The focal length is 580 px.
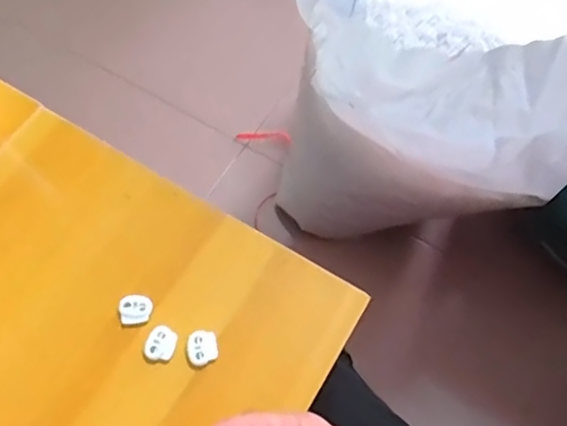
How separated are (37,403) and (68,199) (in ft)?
0.472

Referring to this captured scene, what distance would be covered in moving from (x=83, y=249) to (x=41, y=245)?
3.1 centimetres

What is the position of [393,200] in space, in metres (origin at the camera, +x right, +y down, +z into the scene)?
(0.155, -0.017, 0.818)

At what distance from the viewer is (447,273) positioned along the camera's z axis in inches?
36.90

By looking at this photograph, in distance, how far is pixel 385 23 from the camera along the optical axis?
0.839 meters

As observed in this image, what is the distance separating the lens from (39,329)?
1.293 feet

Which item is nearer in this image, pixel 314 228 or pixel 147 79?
pixel 314 228

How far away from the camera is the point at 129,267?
0.407 meters

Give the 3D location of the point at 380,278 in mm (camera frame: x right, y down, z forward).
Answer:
(161, 110, 965)

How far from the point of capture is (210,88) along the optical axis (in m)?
1.259

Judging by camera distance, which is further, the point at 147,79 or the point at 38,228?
the point at 147,79

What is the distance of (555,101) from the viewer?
0.471m

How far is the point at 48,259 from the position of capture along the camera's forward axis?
1.359ft

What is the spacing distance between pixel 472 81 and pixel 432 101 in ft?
0.150

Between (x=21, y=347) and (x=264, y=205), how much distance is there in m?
0.602

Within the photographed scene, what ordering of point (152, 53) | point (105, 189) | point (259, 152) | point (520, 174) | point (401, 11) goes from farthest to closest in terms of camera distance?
point (152, 53) → point (259, 152) → point (401, 11) → point (520, 174) → point (105, 189)

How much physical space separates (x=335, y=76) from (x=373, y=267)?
494mm

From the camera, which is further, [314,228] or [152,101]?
[152,101]

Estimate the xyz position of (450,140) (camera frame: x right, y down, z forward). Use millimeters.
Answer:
(164, -71, 569)

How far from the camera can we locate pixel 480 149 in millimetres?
577

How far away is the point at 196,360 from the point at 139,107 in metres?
0.813

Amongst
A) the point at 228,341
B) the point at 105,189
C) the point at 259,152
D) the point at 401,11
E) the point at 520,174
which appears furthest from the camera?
the point at 259,152

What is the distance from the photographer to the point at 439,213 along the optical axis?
2.663ft
